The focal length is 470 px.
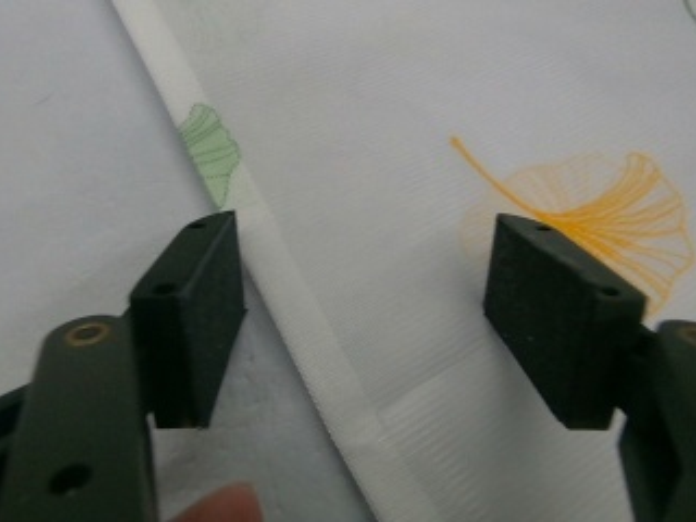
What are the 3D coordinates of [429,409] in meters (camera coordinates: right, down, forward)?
(0.018, 0.033, 0.105)

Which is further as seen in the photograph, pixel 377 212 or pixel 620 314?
pixel 377 212

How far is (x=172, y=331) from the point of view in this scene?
70 mm

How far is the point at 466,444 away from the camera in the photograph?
10.3cm

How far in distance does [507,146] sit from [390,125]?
0.108 ft

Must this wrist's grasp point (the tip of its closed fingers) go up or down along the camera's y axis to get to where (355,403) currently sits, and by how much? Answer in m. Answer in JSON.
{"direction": "down", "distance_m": 0.036}

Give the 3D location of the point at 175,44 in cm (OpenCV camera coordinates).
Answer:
(-5.0, -6.3, 13.5)

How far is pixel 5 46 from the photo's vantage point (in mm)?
126

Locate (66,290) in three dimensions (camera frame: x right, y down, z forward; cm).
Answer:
(-6.3, 0.7, 10.4)

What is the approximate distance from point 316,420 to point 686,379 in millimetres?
68

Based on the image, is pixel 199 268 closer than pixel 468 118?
Yes

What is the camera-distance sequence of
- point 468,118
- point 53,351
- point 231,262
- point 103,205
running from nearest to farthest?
point 53,351 < point 231,262 < point 103,205 < point 468,118

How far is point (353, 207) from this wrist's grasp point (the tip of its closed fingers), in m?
0.016

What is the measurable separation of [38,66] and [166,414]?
107mm

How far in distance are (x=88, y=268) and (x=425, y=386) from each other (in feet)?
0.267

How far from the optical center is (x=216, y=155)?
123 mm

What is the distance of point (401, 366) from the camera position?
0.354 feet

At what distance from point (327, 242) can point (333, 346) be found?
0.085ft

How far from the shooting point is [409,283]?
0.115 metres

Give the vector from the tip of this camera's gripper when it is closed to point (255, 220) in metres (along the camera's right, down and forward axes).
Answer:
(-0.025, -0.005, 0.010)

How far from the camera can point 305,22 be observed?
14.0cm

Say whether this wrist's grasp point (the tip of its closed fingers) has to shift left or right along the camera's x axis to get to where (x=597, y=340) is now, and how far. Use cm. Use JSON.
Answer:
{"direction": "right", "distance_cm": 3.6}

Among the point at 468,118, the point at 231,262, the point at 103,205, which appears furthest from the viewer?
the point at 468,118

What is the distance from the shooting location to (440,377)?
0.108 m

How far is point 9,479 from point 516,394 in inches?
3.74

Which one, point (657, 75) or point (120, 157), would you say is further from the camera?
point (657, 75)

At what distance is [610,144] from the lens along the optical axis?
0.437 feet
